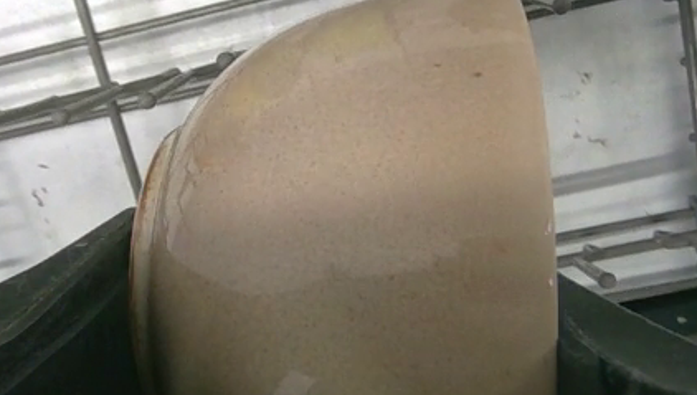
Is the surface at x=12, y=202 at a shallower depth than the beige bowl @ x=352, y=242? No.
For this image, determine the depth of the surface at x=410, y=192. Its depth is about 93 millimetres.
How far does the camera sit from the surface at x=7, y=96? 316 millimetres or so.
